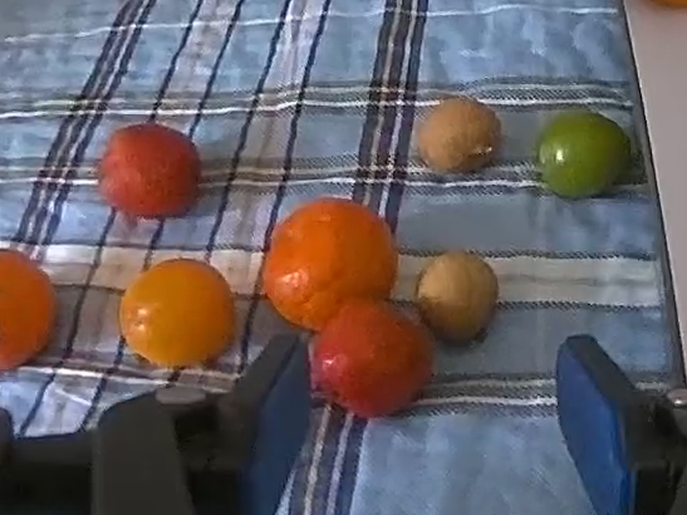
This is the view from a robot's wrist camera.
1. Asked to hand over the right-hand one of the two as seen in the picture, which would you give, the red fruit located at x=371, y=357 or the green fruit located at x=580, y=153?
The green fruit
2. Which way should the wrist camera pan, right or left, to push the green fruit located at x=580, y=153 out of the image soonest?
Left
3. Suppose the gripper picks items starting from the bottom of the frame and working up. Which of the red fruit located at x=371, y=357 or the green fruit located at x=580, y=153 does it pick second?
The green fruit
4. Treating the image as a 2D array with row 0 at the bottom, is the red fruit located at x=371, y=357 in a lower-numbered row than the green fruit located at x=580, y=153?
Yes
